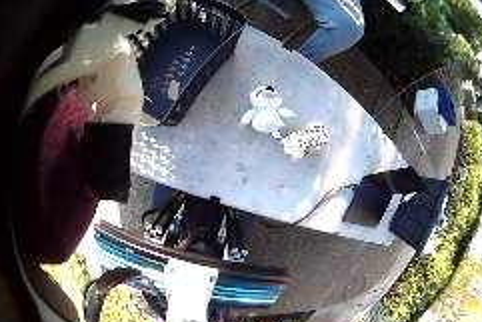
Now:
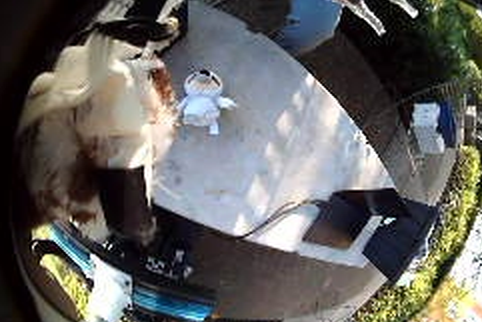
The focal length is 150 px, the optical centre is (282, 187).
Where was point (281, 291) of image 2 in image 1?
[314, 280]
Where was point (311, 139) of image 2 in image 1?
[343, 135]
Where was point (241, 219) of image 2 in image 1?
[296, 208]
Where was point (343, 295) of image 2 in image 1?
[369, 280]
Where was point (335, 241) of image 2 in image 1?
[366, 219]
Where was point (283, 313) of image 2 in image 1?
[315, 303]
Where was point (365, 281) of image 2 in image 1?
[388, 265]
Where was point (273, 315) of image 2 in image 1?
[306, 306]
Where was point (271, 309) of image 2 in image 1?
[304, 299]
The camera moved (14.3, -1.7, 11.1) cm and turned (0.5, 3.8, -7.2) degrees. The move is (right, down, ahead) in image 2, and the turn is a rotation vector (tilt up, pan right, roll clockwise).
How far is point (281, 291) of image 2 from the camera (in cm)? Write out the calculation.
In image 1: (314, 280)
Lens distortion: too large to triangulate
Depth ≈ 146.7 cm
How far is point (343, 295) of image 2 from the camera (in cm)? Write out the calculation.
In image 1: (369, 280)
Lens distortion: too large to triangulate
Depth ≈ 214.1 cm
